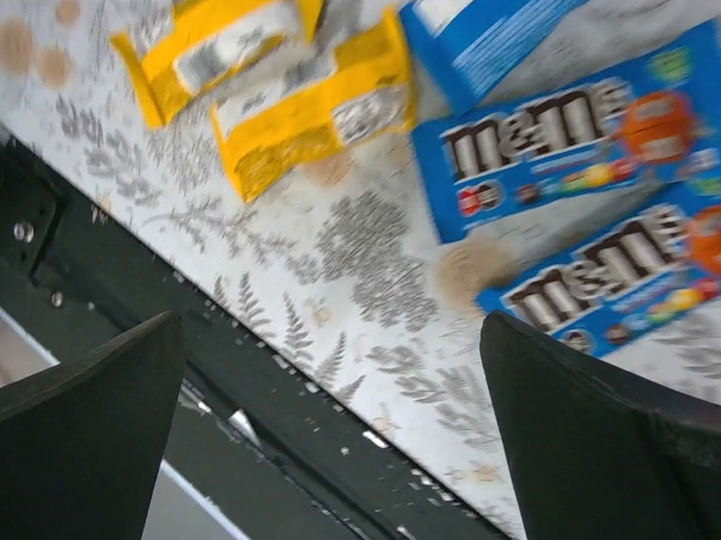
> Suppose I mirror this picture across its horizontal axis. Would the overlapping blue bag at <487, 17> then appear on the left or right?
Right.
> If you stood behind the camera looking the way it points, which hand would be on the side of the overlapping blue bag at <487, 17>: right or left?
Right.
